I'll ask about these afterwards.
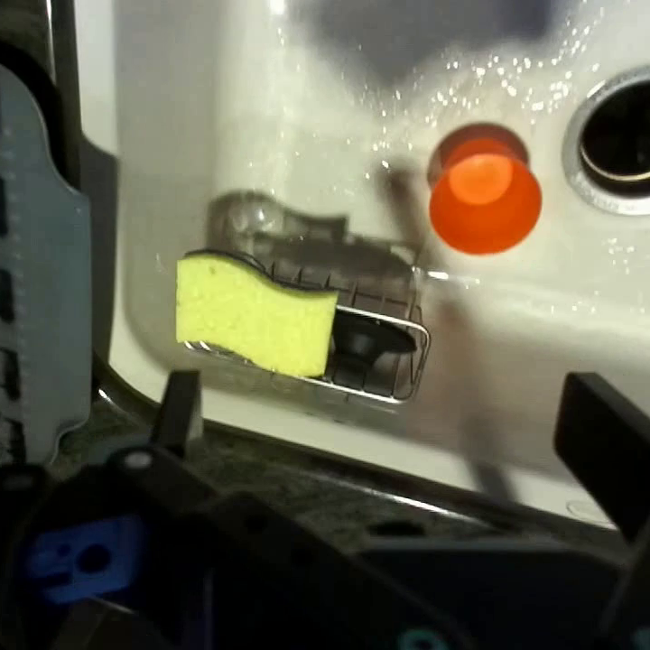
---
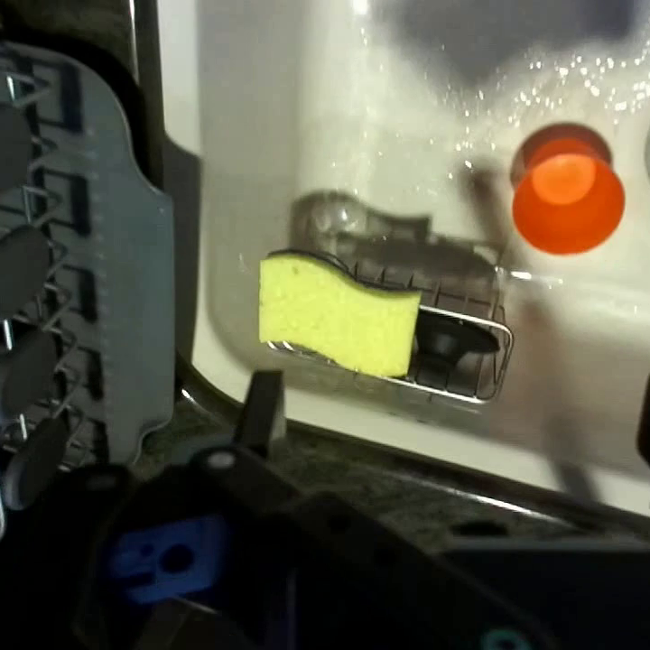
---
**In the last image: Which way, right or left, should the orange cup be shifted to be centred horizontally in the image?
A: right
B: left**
B

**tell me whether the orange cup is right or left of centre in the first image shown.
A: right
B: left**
A

